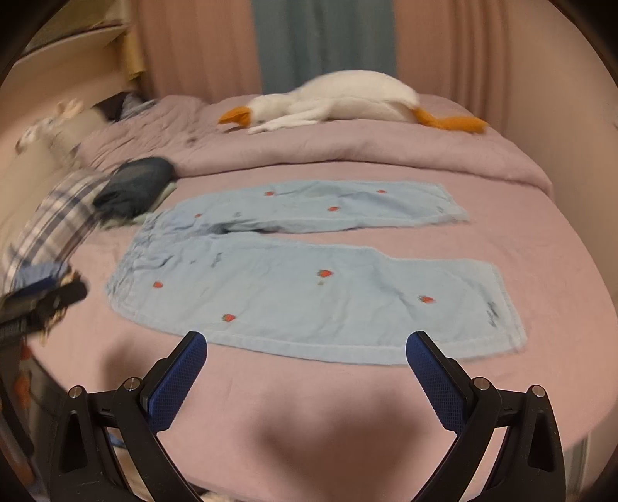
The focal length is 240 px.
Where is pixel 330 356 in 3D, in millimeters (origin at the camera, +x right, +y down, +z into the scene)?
(24, 99, 241)

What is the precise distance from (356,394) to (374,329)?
3.05 inches

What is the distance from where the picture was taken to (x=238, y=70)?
1.002 meters

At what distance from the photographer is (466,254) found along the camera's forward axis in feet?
1.023

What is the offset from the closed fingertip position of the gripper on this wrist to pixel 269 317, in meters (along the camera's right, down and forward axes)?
(-0.049, 0.030, 0.155)

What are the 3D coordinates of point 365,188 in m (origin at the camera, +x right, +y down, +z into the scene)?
(0.123, -0.160, 0.479)

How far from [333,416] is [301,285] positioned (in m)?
0.172

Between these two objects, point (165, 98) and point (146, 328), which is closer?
point (146, 328)

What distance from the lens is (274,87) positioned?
106.8cm

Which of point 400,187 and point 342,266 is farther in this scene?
point 400,187

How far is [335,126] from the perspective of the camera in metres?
0.622

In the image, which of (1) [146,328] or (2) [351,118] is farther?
(2) [351,118]

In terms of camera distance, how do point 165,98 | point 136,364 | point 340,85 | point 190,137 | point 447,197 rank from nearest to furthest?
point 136,364 < point 447,197 < point 340,85 < point 190,137 < point 165,98

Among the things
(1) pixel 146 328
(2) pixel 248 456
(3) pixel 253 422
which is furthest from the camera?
(1) pixel 146 328

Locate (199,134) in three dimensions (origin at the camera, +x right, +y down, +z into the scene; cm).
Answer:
(-49.8, -59.3, 89.1)

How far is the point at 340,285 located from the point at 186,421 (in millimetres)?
255

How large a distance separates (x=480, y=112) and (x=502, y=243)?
129.8cm

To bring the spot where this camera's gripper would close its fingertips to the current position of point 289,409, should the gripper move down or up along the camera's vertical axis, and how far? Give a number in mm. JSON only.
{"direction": "down", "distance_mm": 108}

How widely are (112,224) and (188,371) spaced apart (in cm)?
70.7

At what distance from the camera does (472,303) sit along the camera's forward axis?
252 millimetres

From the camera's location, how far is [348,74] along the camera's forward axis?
2.075 ft

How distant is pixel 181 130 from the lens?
3.033ft

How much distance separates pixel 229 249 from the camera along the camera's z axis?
383mm

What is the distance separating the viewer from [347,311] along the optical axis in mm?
278

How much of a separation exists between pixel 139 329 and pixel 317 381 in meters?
0.278

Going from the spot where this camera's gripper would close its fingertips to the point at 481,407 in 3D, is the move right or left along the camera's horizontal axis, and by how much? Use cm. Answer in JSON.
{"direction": "right", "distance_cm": 5.4}

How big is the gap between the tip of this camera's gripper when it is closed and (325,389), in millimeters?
126
